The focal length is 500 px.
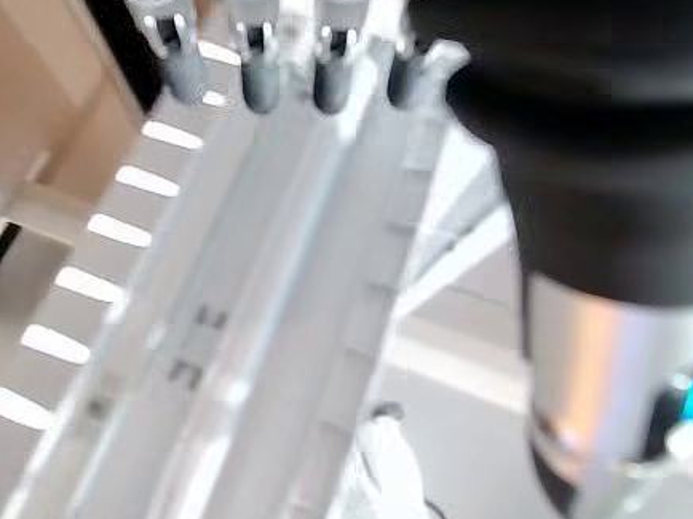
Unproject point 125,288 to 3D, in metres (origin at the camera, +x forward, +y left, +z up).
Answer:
(0.235, 0.106, -0.014)

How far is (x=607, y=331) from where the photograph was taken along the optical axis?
3.25 inches

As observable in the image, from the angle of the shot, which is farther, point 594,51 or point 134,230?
point 134,230

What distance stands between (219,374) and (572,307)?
171mm

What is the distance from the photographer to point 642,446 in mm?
97

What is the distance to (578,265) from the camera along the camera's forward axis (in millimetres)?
78

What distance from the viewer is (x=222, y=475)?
0.209 m

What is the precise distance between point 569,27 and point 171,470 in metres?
0.213

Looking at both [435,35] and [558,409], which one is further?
[558,409]

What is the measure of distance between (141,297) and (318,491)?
121 millimetres

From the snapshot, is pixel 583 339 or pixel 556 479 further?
pixel 556 479

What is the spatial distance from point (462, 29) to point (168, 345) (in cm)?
20.4

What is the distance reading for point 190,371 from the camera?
22.3cm

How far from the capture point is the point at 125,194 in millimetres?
261

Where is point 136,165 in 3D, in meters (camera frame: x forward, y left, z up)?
(0.265, 0.115, 0.051)

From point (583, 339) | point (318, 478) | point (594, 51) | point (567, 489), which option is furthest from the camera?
point (318, 478)

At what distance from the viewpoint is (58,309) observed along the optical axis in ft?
0.801

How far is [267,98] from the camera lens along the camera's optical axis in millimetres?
175

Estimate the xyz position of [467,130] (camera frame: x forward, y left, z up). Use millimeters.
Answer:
(77, -18, 20)

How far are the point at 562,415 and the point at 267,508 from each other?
14.4 centimetres

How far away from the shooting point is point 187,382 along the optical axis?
0.221 m

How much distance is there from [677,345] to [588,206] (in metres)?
0.030

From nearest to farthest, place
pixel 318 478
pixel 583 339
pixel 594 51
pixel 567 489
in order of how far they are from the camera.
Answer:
pixel 594 51
pixel 583 339
pixel 567 489
pixel 318 478
